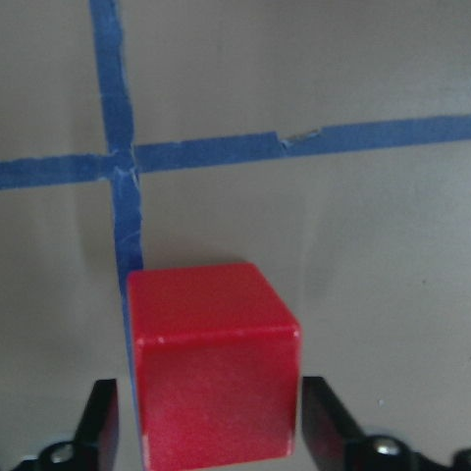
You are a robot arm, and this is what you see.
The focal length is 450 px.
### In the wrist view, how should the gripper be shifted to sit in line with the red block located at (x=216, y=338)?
Right by 0 cm / up by 3 cm

